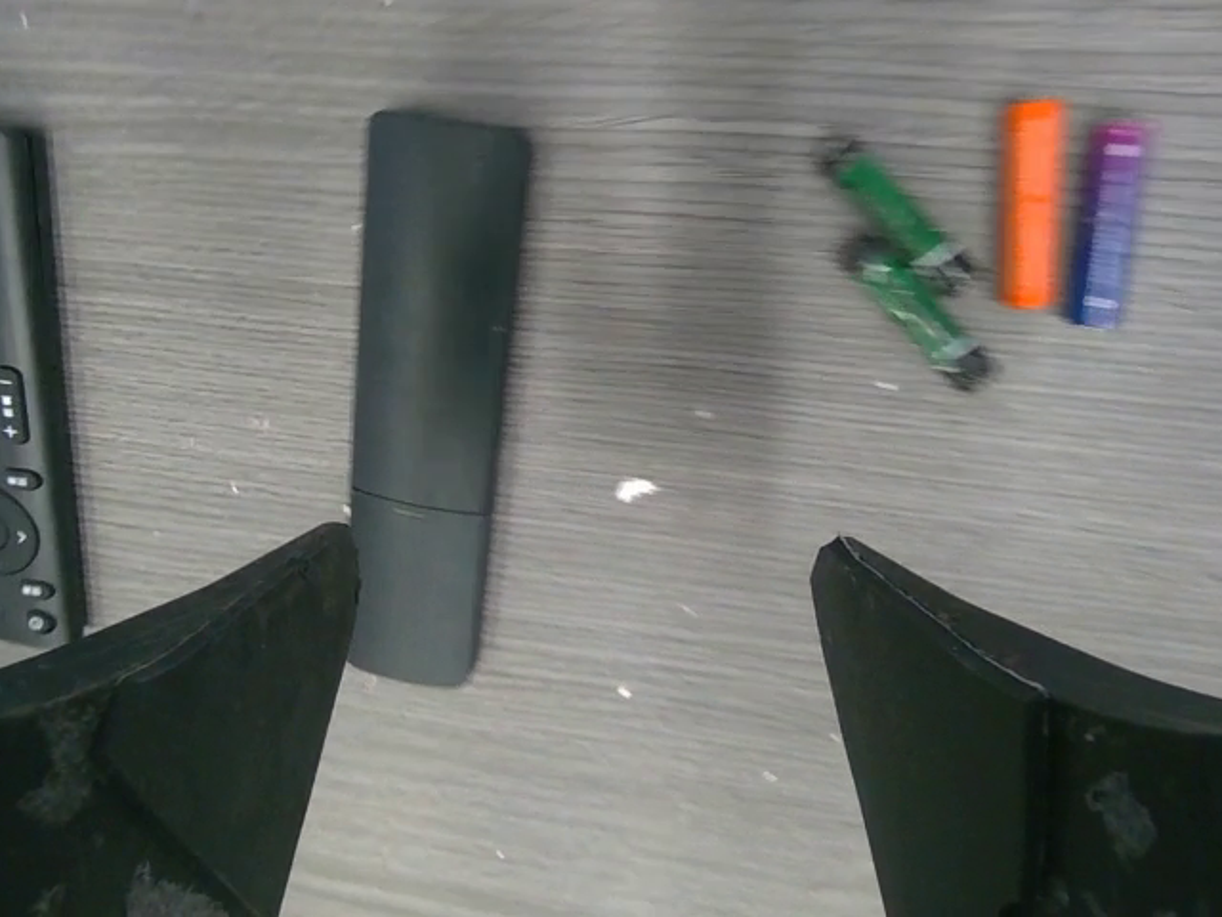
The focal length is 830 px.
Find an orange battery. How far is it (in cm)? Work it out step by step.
Position in the image: (1032, 205)
Edge pixels: (1026, 308), (1034, 100)
Apparent size = √((1034 − 1026)² + (308 − 100)²) = 208 px
Physical size ≈ 4.3 cm
Depth = focal length × physical size / apparent size = 830 × 4.3 / 208 = 17.2 cm
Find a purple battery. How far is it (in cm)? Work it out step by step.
Position in the image: (1116, 157)
Edge pixels: (1093, 325), (1122, 120)
Apparent size = √((1122 − 1093)² + (325 − 120)²) = 207 px
Physical size ≈ 4.2 cm
Depth = focal length × physical size / apparent size = 830 × 4.2 / 207 = 16.8 cm
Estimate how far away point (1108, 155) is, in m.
0.17
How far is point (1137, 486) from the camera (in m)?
0.20
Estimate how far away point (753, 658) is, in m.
0.23
